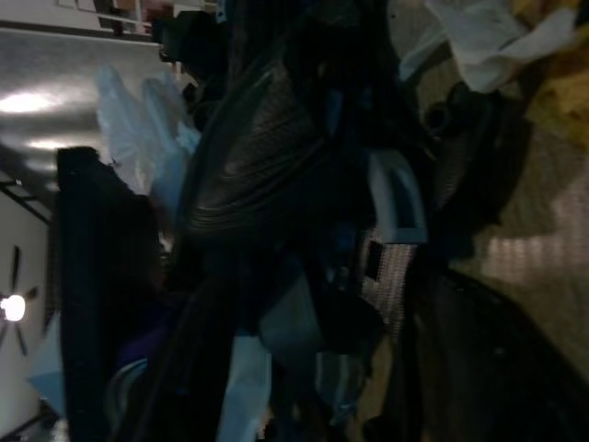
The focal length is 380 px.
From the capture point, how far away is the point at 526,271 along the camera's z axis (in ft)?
0.304

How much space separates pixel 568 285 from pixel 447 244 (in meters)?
0.031

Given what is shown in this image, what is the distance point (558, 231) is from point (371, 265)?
0.051 meters

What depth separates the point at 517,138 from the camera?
0.091 m

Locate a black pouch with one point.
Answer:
[268, 157]

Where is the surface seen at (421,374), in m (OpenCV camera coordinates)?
(0.034, 0.044, 0.106)

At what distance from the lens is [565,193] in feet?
0.273

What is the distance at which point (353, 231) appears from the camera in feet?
0.412

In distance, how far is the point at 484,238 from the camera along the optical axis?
10.2 centimetres

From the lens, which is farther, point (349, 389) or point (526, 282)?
point (349, 389)

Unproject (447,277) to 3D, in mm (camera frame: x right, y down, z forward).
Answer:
(38, 15, 99)

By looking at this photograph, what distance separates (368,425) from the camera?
12.3cm

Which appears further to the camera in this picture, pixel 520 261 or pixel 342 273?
pixel 342 273

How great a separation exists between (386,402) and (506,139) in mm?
85

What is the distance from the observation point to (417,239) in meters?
0.104

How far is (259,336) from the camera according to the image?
0.146 metres
